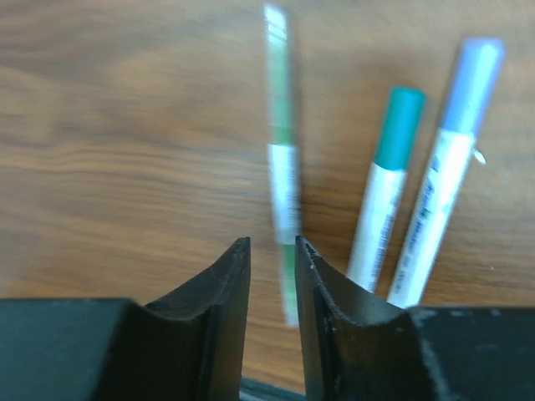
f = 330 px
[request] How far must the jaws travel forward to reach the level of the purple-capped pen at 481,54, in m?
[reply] 0.030
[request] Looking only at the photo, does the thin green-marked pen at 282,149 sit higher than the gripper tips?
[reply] yes
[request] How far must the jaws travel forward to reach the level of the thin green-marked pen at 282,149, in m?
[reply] 0.032
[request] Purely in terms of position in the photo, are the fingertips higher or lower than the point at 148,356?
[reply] higher
